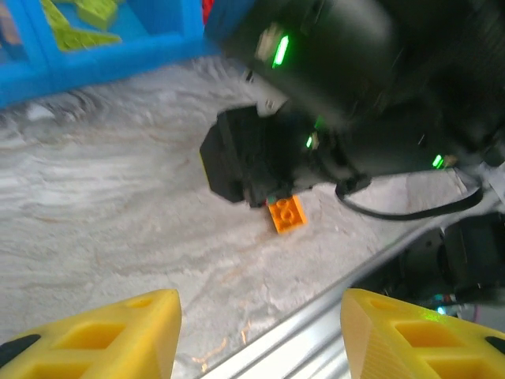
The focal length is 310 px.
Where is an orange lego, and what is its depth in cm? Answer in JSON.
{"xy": [288, 216], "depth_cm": 35.4}
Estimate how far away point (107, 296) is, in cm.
26.8
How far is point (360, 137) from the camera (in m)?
0.14
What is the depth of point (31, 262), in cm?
25.5
